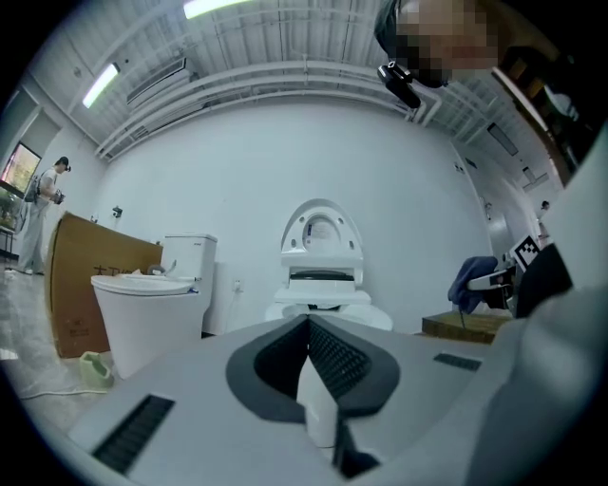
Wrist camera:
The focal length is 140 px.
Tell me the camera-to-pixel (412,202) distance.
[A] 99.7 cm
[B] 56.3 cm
A
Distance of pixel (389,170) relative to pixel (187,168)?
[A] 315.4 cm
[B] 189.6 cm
B
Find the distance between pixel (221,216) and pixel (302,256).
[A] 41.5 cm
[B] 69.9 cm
B
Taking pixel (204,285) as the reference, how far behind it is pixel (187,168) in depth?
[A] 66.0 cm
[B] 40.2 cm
B
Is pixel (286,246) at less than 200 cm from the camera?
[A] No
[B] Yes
B
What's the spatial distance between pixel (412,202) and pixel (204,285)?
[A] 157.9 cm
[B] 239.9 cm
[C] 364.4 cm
A
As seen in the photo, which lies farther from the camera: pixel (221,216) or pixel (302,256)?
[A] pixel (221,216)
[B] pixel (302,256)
A
